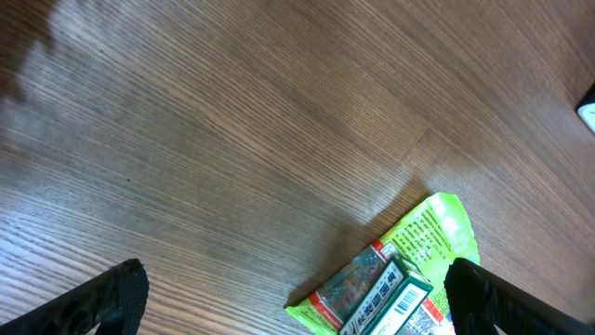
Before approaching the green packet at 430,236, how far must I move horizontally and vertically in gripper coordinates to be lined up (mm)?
Right 119 mm / down 102 mm
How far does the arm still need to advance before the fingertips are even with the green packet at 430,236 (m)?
~0.145 m
